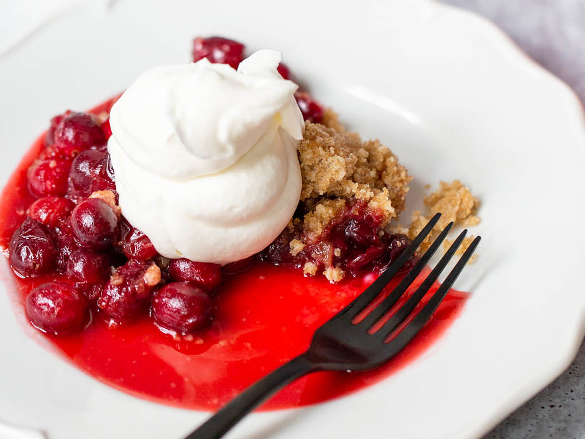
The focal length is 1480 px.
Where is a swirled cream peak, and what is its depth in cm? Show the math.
Location: (207, 156)
Edges: (193, 258), (222, 66)
Span in the image = √((222 - 193)² + (258 - 66)²) = 194 px
True span ≈ 6.3 cm
Distance from the camera = focal length · true span / span in the image = 1480 · 6.3 / 194 = 48.1 cm
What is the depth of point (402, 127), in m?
0.55
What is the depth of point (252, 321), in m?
0.48
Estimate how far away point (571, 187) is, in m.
0.50
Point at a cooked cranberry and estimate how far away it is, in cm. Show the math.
Location: (129, 289)
Edges: (106, 315), (153, 263)
Span in the image = √((153 - 106)² + (315 - 263)²) = 70 px
True span ≈ 2.3 cm
Distance from the camera = focal length · true span / span in the image = 1480 · 2.3 / 70 = 48.6 cm
